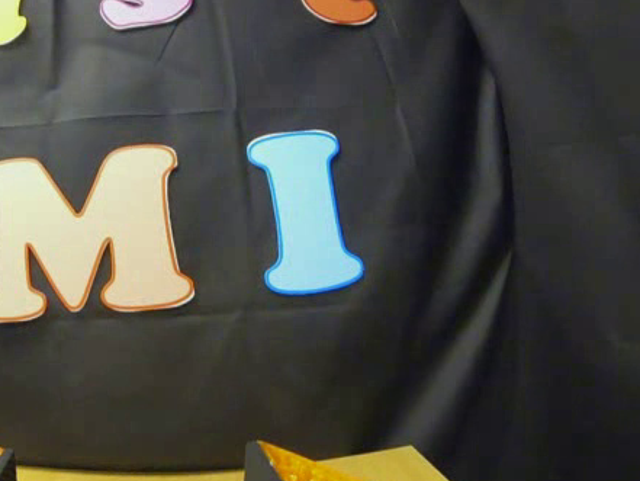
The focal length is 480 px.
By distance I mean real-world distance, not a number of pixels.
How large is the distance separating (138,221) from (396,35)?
0.749 metres

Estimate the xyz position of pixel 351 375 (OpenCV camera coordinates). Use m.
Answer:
(0.070, 0.265, 0.803)

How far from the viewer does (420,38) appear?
3.234 feet

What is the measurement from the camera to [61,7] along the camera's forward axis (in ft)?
2.592

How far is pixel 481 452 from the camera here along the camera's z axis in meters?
0.905

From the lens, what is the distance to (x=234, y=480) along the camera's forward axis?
27.99 inches

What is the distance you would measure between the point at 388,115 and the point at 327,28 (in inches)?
10.27

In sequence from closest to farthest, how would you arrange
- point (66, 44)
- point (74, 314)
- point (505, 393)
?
1. point (74, 314)
2. point (66, 44)
3. point (505, 393)

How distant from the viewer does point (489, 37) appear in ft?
3.258

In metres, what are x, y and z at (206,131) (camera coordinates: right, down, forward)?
(-0.198, -0.227, 0.814)

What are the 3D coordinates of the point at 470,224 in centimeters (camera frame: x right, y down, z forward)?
(31.6, -3.6, 92.1)

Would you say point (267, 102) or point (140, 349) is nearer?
point (140, 349)

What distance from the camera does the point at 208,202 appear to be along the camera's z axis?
77.8 centimetres

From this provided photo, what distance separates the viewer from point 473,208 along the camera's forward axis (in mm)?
932

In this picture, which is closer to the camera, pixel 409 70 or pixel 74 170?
pixel 74 170

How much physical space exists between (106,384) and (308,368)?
1.133 feet

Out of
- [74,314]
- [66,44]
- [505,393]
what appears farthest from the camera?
[505,393]

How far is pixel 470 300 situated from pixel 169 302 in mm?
587

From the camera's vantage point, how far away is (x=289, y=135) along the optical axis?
0.843 m

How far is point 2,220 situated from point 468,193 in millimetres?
898

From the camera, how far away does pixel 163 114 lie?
2.628ft

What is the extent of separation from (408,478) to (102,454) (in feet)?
1.782
